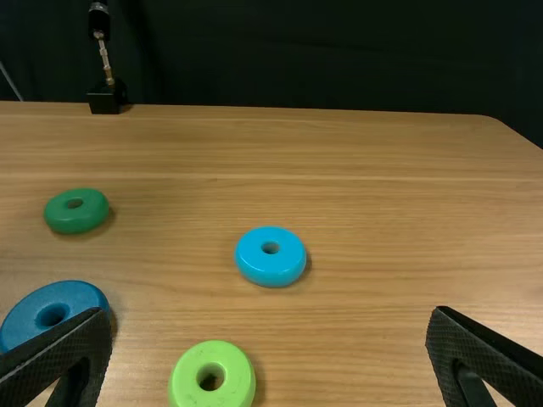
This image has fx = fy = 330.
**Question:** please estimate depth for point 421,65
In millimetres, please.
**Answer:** 624

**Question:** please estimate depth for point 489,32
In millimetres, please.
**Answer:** 588

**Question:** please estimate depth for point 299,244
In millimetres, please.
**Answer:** 294

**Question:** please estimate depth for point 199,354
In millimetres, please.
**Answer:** 209

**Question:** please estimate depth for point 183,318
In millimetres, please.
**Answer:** 252

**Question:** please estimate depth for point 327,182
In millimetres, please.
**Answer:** 415

